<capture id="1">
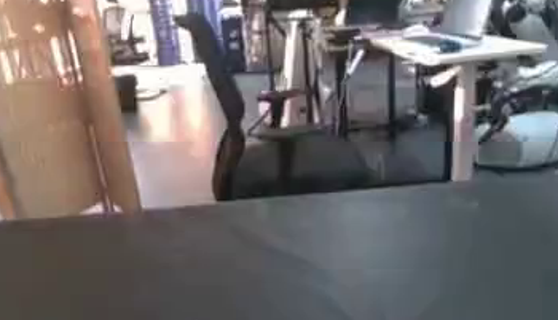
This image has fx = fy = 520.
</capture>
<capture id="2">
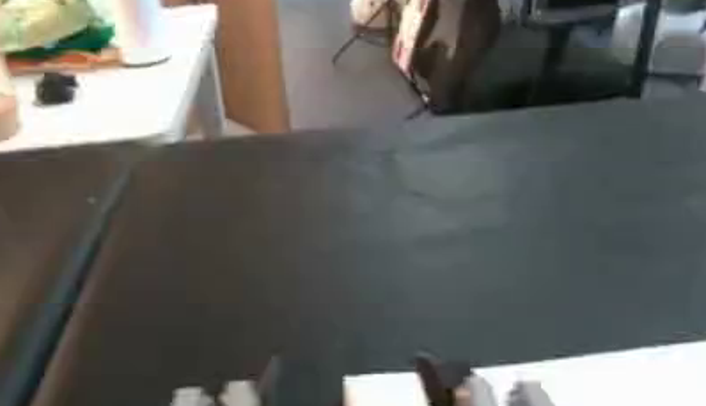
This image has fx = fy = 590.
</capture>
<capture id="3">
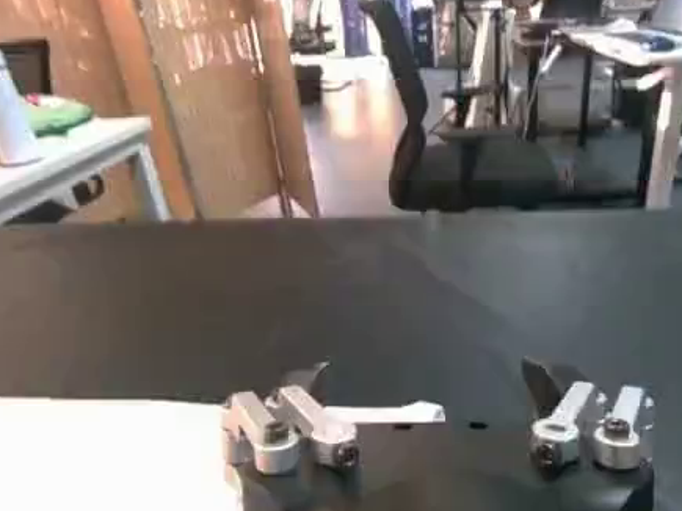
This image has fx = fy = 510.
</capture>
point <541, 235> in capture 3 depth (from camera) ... 0.49 meters
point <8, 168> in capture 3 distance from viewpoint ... 0.99 meters
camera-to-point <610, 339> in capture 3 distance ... 0.34 meters
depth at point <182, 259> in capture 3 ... 0.56 meters
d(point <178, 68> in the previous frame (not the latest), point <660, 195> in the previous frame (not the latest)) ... 0.56 meters
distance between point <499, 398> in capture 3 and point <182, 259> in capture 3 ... 0.37 meters
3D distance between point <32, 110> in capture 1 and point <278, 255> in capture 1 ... 2.16 meters
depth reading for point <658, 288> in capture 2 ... 0.33 meters
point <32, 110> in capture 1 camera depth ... 2.36 meters
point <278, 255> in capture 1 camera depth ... 0.54 meters
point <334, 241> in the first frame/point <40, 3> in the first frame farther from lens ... point <40, 3> in the first frame
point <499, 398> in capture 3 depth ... 0.31 meters
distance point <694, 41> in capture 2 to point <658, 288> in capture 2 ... 2.70 meters
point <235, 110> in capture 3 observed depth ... 2.46 meters
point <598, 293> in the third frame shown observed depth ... 0.39 meters
